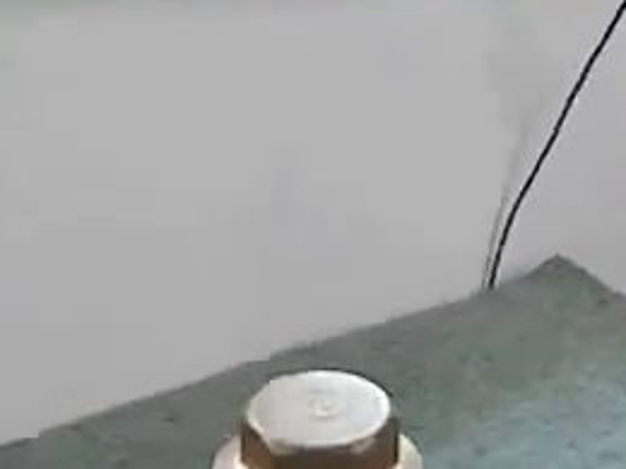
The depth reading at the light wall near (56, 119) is 17.7 inches.
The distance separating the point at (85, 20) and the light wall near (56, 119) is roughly 1.6 inches.
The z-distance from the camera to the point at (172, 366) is 21.0 inches.
